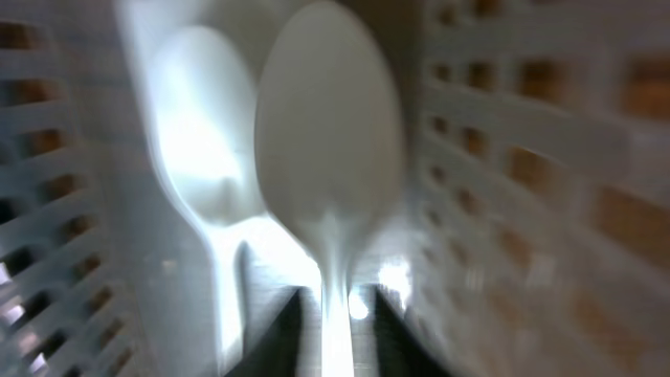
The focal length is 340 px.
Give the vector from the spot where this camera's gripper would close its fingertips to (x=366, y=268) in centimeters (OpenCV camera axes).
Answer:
(1.4, -0.3, 3.7)

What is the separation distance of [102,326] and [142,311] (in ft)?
0.052

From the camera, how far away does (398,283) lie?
0.439 feet

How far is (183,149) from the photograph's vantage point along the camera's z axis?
0.387ft

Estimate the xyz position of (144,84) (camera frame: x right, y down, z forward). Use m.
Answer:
(-0.061, -0.034, 0.110)

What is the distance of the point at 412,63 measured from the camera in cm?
10.6

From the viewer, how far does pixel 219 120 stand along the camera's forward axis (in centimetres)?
11.4

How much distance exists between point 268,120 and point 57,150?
6.7 cm

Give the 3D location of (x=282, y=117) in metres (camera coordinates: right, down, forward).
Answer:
(-0.016, -0.023, 0.111)

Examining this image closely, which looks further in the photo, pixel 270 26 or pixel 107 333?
pixel 107 333

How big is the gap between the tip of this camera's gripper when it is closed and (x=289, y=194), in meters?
0.043

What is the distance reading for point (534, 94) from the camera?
109 millimetres

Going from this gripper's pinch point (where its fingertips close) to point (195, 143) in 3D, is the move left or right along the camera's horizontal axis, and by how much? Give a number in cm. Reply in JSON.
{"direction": "left", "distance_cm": 4.7}

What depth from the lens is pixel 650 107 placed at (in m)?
0.109

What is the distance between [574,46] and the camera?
0.341 feet

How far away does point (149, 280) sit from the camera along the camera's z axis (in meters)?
0.135

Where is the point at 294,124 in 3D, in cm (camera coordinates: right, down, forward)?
(-1.2, -2.1, 11.2)

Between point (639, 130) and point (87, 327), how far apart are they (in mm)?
201

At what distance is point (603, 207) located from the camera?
121 millimetres

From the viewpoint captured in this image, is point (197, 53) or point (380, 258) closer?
point (197, 53)

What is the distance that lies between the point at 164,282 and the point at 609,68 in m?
0.174

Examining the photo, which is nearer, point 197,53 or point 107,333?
point 197,53

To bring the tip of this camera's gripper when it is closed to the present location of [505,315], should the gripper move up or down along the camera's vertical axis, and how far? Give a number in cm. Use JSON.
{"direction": "down", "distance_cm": 1.8}

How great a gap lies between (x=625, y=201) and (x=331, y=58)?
11.6cm
